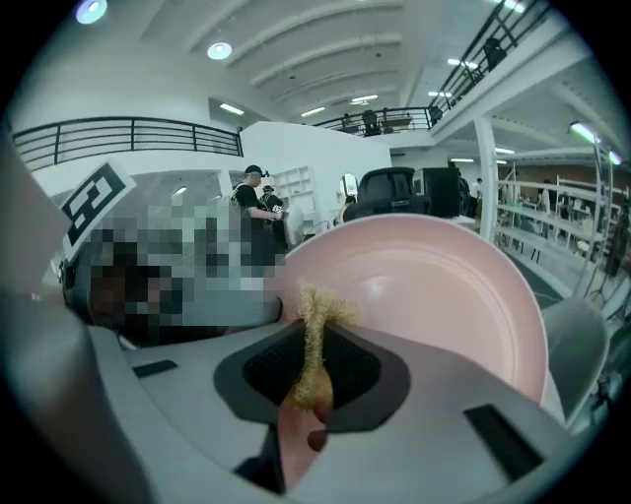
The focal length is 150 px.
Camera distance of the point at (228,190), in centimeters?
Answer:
Around 343.7cm
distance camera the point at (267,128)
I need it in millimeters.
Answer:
Around 3086mm
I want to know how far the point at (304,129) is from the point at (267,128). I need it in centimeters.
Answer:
Around 101.2cm
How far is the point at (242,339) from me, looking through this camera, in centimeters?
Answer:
Around 6.9cm
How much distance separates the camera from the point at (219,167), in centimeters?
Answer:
Around 310.7cm
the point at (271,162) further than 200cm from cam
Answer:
Yep
